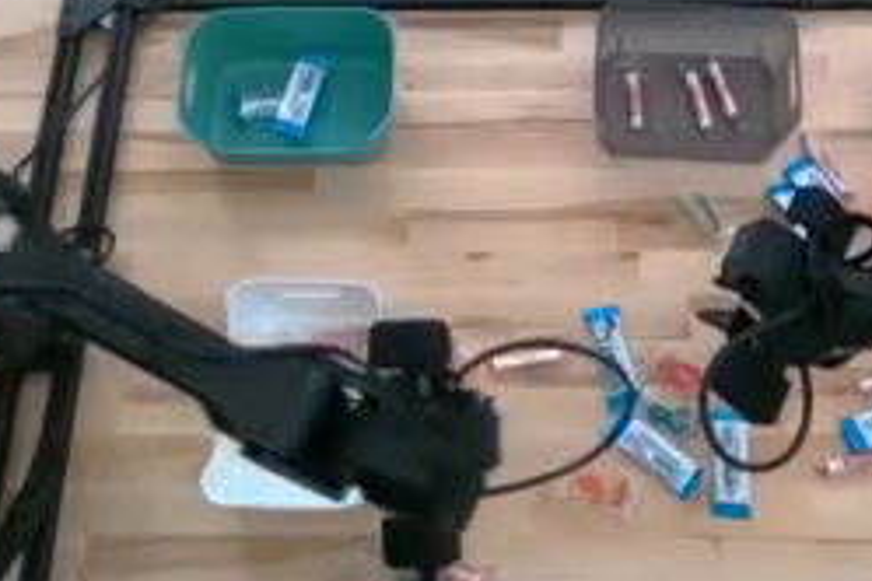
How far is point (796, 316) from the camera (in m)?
0.73
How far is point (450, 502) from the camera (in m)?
0.73
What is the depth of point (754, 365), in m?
0.80
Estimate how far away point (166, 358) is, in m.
0.68
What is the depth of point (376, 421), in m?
0.75
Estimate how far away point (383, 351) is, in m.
0.89
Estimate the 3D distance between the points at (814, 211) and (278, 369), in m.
0.42
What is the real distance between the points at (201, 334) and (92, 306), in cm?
6.8
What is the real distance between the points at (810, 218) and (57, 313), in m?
0.54
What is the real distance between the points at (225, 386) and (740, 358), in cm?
36.1
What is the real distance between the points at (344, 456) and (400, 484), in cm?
4.1
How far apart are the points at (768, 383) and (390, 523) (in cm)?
30.6
